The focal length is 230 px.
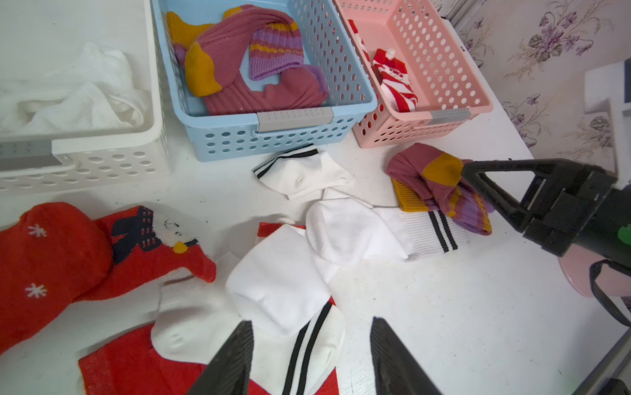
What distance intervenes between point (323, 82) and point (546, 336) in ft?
1.557

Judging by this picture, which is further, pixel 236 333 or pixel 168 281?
pixel 168 281

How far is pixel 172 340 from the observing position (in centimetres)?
18.4

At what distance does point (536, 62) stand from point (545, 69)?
0.082ft

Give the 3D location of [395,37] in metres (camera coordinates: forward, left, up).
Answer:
(0.484, -0.164, 0.309)

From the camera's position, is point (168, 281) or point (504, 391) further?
point (504, 391)

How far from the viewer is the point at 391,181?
350 millimetres

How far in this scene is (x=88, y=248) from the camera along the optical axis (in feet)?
0.607

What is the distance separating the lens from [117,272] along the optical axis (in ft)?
0.616

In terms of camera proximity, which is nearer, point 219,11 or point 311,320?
point 311,320

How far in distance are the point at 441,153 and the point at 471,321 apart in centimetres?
21.2

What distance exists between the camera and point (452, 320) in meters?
0.299

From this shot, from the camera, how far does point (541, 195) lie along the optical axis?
0.657 feet

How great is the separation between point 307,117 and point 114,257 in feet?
0.670

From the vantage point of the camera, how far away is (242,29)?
1.014 ft

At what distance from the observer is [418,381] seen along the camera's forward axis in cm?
6.3

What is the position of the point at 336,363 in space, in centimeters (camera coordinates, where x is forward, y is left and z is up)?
(23.5, -2.1, -15.7)
